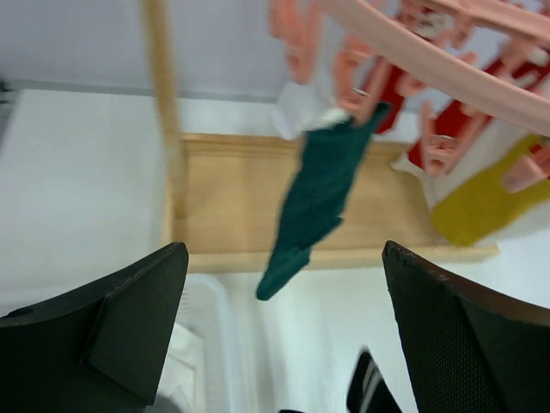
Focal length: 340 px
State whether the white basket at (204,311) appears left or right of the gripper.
left
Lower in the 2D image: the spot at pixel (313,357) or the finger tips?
the spot at pixel (313,357)
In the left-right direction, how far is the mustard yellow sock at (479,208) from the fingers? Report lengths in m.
right by 0.277 metres
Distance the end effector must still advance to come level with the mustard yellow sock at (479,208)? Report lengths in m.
0.219 metres
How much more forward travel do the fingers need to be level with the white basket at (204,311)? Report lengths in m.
0.100 metres
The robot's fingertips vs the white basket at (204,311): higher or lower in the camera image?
higher
